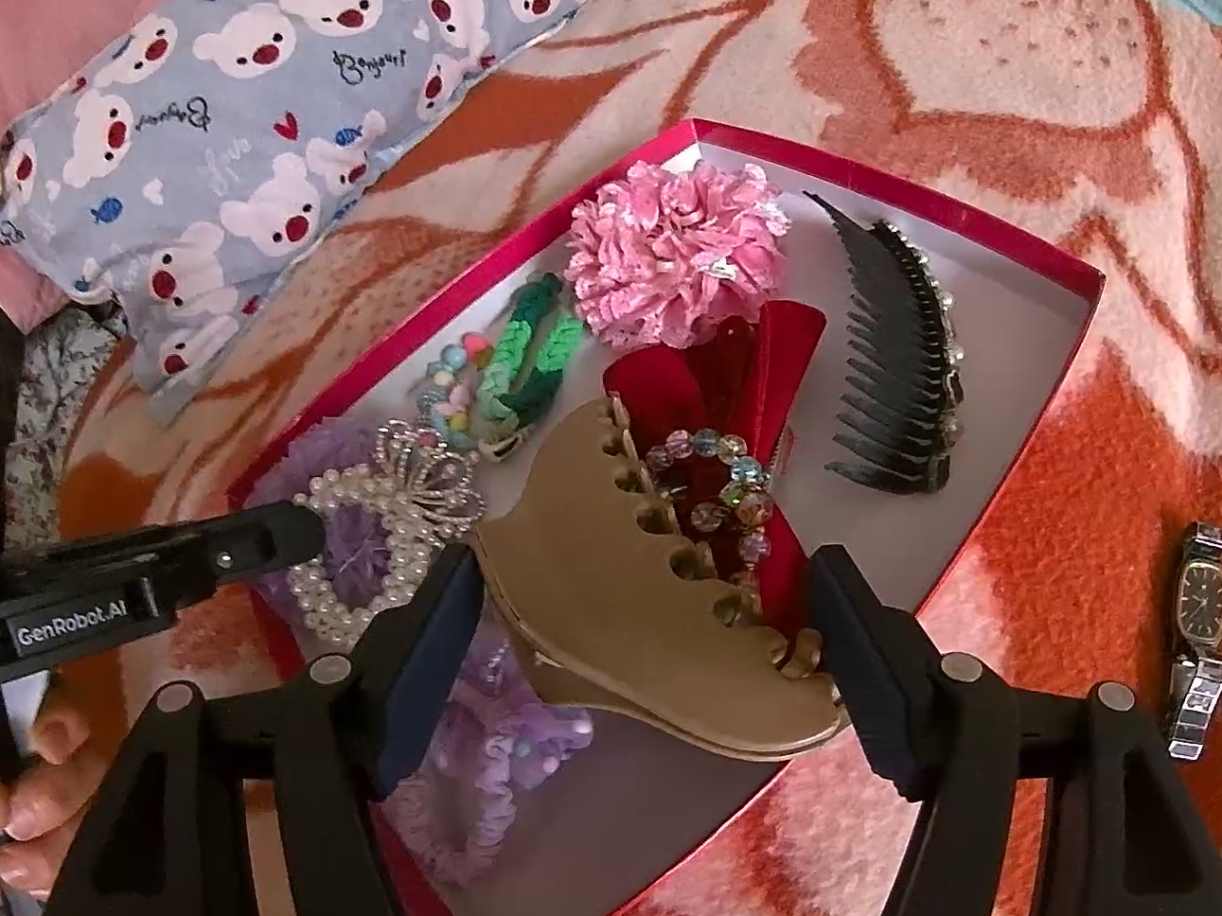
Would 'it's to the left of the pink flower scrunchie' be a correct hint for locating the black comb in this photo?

No.

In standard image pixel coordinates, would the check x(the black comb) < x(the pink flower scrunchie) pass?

No.

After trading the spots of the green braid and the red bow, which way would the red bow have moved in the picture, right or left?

Left.

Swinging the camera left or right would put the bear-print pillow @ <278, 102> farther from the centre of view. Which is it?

Right.

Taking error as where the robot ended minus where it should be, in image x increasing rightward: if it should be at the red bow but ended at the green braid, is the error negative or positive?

Negative.

